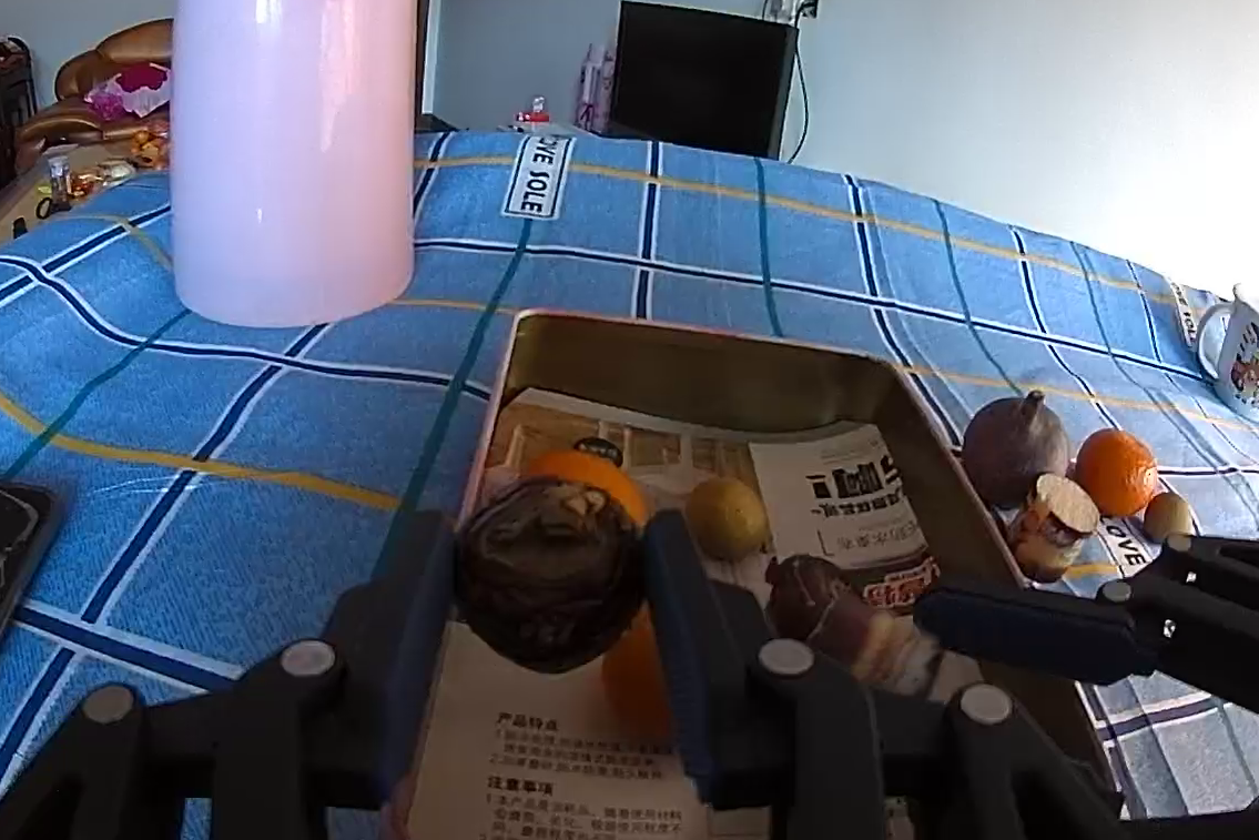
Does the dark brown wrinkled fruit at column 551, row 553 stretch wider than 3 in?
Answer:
no
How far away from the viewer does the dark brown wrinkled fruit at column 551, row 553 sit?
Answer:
about 11.3 cm
